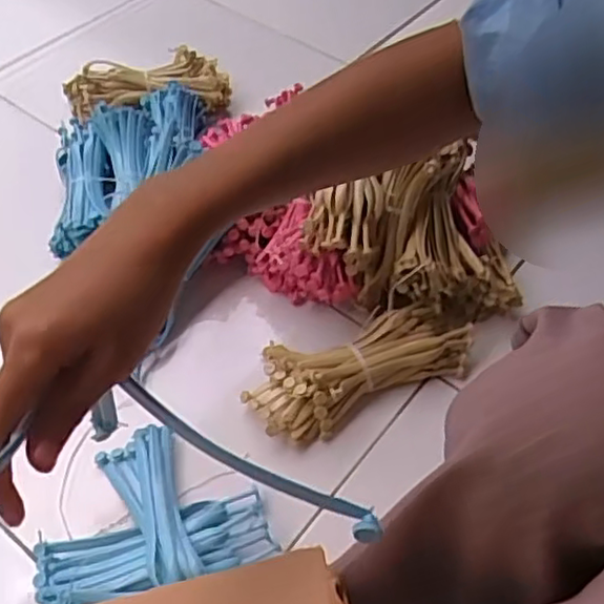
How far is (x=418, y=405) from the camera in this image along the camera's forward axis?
0.71m

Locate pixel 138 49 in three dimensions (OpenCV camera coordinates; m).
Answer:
(-0.276, -0.425, 1.179)

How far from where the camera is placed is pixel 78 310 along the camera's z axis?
27.9 centimetres

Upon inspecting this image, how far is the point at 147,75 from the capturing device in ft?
3.08

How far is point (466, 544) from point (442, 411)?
405mm

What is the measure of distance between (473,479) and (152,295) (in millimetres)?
155

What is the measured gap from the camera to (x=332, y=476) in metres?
0.67

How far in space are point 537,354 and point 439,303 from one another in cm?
44.1

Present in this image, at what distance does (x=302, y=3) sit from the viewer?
1393 millimetres

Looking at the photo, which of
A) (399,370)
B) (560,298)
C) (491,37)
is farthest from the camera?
(560,298)

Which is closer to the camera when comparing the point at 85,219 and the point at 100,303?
the point at 100,303

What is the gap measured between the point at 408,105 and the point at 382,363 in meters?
0.39

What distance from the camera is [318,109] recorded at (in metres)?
0.34

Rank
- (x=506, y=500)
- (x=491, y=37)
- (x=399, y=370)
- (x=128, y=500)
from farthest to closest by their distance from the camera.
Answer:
(x=399, y=370)
(x=128, y=500)
(x=491, y=37)
(x=506, y=500)

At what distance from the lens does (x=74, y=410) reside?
0.28 metres

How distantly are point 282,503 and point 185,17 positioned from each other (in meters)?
0.88

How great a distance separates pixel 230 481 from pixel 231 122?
1.518 ft

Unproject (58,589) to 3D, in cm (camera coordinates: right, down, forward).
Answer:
(-20.5, 24.2, 57.6)

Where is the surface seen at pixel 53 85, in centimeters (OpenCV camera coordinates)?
(-39.2, -34.1, 109.8)

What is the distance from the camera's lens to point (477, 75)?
34.3 centimetres

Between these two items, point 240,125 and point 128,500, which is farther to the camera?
point 240,125

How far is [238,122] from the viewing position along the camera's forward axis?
88.7 centimetres

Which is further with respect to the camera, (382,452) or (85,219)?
(85,219)
